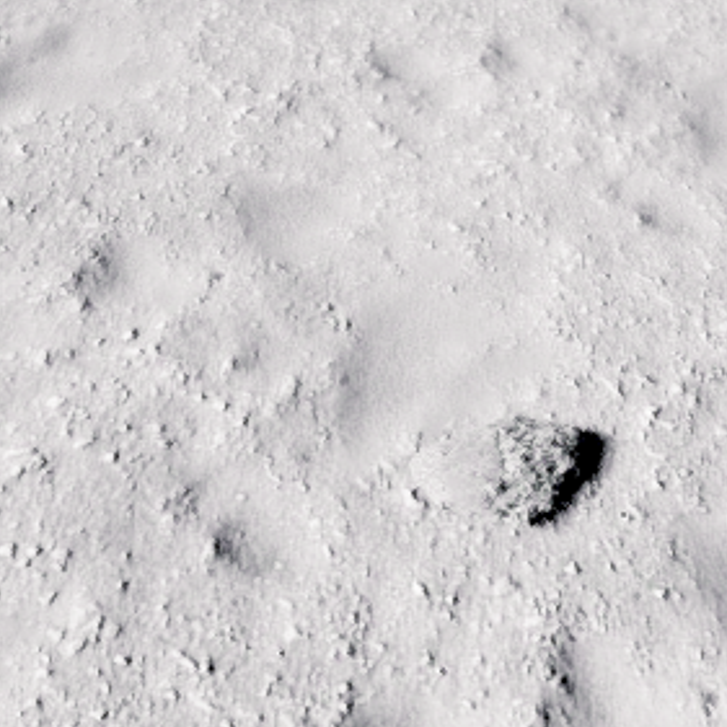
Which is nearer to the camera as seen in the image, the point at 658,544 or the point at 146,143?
the point at 658,544

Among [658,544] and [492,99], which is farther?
[492,99]

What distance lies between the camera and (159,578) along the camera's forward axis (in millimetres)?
4711

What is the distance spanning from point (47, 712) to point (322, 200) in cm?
399

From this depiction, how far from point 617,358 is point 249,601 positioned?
2.96 m

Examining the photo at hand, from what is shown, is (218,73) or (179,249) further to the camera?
(218,73)

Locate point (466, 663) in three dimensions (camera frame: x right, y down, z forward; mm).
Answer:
(586, 1646, 4445)

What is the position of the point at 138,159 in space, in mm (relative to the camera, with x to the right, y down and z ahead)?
(-1710, -1590, 6787)

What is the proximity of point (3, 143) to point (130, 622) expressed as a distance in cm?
412

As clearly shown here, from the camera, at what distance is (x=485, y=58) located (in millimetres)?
7762

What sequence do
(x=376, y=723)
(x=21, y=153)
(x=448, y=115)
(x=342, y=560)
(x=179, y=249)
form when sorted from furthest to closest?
(x=448, y=115)
(x=21, y=153)
(x=179, y=249)
(x=342, y=560)
(x=376, y=723)

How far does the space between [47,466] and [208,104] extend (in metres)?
3.53

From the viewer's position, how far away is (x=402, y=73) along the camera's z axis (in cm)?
758

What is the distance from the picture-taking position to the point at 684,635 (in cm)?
451

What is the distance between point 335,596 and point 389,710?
69cm

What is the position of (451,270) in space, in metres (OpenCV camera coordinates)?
(0.69, -0.69, 6.17)

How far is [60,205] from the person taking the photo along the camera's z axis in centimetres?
646

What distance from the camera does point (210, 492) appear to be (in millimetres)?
5058

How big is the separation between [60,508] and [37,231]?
2308 millimetres

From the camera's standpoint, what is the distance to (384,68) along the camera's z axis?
7611 millimetres

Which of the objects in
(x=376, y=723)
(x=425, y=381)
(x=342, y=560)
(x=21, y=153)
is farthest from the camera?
(x=21, y=153)

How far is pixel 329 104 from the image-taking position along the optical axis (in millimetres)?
7274

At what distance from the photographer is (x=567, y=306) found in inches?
235
